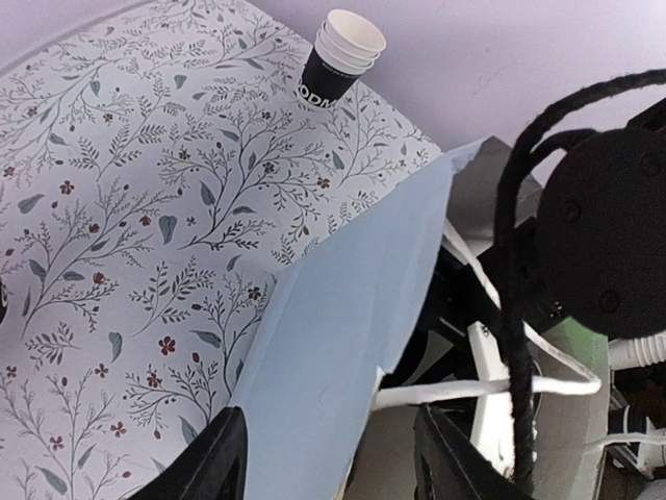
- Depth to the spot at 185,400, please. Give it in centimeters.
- 28.5 cm
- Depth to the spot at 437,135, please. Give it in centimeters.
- 67.2 cm
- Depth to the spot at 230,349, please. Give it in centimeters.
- 32.4 cm
